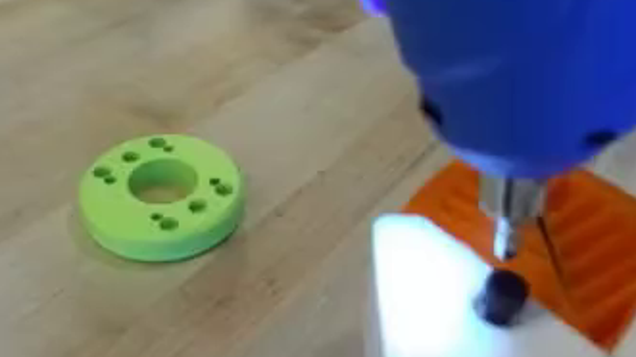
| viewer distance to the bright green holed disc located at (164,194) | 16.0 in |
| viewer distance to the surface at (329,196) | 16.6 in |
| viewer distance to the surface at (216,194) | 15.2 in |
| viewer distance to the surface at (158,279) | 14.3 in |
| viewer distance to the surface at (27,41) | 20.7 in |
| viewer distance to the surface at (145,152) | 16.1 in |
